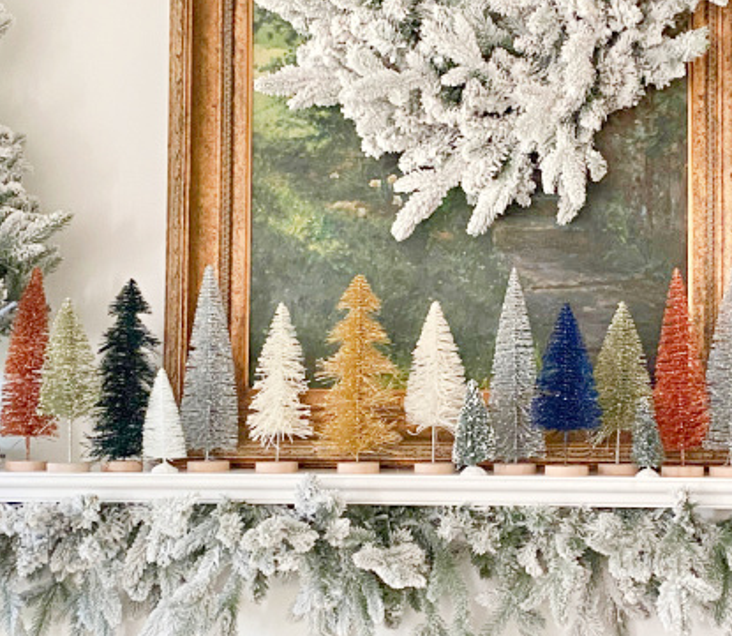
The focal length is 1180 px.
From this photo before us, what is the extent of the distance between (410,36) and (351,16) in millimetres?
80

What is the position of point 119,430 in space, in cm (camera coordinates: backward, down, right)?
(-151, 15, -32)

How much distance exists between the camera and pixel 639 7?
156 centimetres

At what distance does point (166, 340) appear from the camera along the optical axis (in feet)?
5.26

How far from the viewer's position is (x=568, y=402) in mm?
1438

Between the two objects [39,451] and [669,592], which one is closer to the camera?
[669,592]

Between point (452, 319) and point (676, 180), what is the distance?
354 mm

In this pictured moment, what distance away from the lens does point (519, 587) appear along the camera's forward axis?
1430 millimetres

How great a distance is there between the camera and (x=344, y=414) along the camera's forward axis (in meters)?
1.48

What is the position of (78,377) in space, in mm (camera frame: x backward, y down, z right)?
(-1497, 77, -362)

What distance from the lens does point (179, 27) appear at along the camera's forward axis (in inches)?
64.1

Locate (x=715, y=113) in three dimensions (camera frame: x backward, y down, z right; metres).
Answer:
(-1.58, -0.27, 0.47)

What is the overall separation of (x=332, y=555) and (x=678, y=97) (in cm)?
77

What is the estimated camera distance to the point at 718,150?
5.14 ft

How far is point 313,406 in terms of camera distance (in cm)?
157

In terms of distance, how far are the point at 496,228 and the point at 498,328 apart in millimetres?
142

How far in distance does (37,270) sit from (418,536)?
0.62m

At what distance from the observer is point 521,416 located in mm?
1472

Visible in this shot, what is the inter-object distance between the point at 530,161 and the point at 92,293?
63 centimetres
